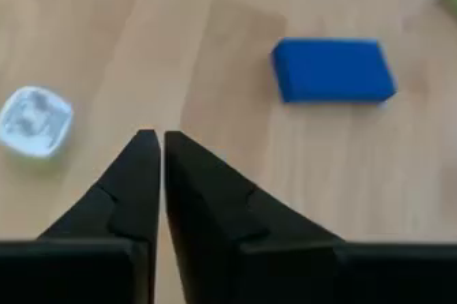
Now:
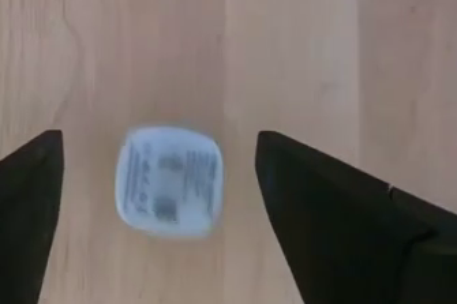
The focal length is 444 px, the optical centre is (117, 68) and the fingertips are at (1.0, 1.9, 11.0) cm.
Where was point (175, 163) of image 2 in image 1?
[44, 106]
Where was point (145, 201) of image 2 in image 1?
[17, 123]
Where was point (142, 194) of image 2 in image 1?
[17, 119]
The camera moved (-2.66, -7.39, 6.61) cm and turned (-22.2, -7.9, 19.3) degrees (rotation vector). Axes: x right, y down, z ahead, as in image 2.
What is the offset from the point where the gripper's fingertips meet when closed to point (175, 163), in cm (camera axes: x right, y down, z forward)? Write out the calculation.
Same point in image 1: (44, 106)
Lens distortion: small
With the camera's turn undone = (44, 106) rotated by (22.2, 7.9, -19.3) degrees = (91, -54)
Disparity in y = -54 - 163 = -217 px
Pixels from centre = -54 - 68 = -122 px
Depth = (focal length * move down - pixels from centre * move ahead) / disparity = (444 * (-7.39) - (-122) * 6.61) / (-217) = (-3281.16 - (-806.42)) / (-217) = -2474.74 / (-217) = 11.4 cm
Right of the camera = (x - centre x) * depth / focal length = (175 - 117) * 11.4 / 444 = 1.5 cm
Down from the camera = (y - centre y) * depth / focal length = (163 - 68) * 11.4 / 444 = 2.4 cm
From the fingertips = (right, down, depth) - fingertips = (1.5, 2.4, 11.4) - (1.0, 1.9, 11.0) = (0.5, 0.5, 0.4) cm
If I closed now, would that point be between the fingertips? yes
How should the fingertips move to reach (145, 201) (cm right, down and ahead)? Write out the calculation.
Same point in image 1: (17, 123)
Lens distortion: small
With the camera's turn undone = (17, 123) rotated by (22.2, 7.9, -19.3) degrees = (73, -28)
Disparity in y = -28 - 201 = -229 px
Pixels from centre = -28 - 68 = -96 px
Depth = (focal length * move down - pixels from centre * move ahead) / disparity = (444 * (-7.39) - (-96) * 6.61) / (-229) = (-3281.16 - (-634.56)) / (-229) = -2646.6 / (-229) = 11.6 cm
Right of the camera = (x - centre x) * depth / focal length = (145 - 117) * 11.6 / 444 = 0.7 cm
Down from the camera = (y - centre y) * depth / focal length = (201 - 68) * 11.6 / 444 = 3.5 cm
From the fingertips = (right, down, depth) - fingertips = (0.7, 3.5, 11.6) - (1.0, 1.9, 11.0) = (-0.3, 1.6, 0.6) cm
If I closed now, would that point be between the fingertips? maybe
